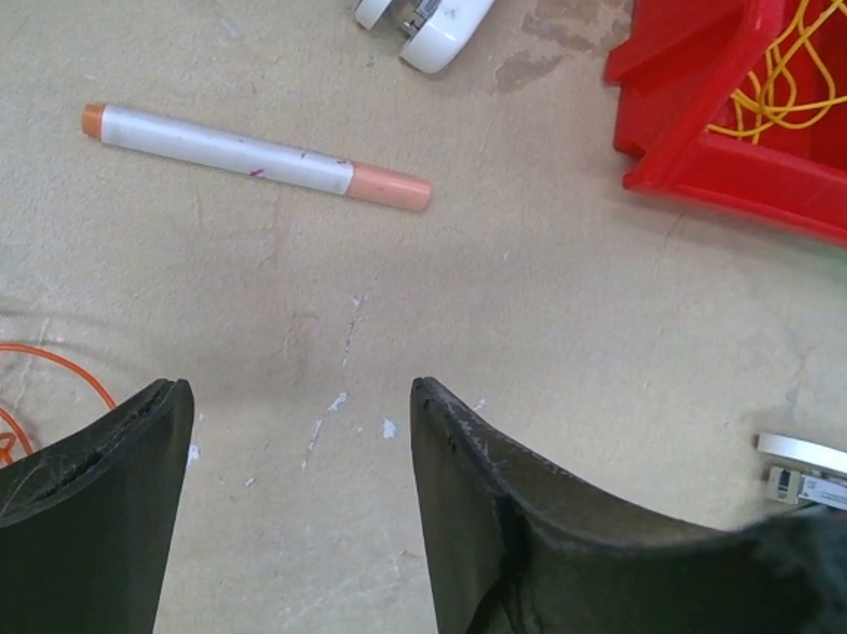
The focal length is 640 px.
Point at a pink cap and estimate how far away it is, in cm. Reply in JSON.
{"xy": [385, 186], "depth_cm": 22.9}
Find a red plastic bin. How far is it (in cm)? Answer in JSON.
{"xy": [841, 179], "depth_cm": 23.6}
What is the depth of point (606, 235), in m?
0.26
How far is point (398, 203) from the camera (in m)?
0.23
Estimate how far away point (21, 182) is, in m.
0.21
